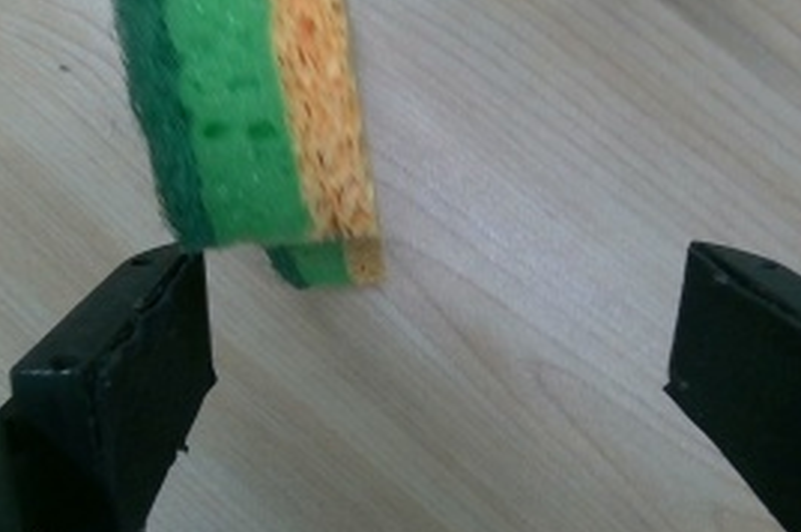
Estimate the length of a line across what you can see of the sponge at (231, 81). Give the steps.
Physical span ≈ 2.6 cm
Opposite edges: (133, 96), (352, 63)
Span in the image = √((352 - 133)² + (96 - 63)²) = 221 px
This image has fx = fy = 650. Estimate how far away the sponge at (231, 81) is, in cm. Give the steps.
Depth = focal length · physical span / span in the image = 650 · 2.6 / 221 = 7.6 cm
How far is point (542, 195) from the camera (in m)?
0.177
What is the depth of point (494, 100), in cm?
18.1
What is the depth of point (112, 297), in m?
0.079
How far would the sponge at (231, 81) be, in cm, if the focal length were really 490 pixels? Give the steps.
Depth = focal length · physical span / span in the image = 490 · 2.6 / 221 = 5.8 cm
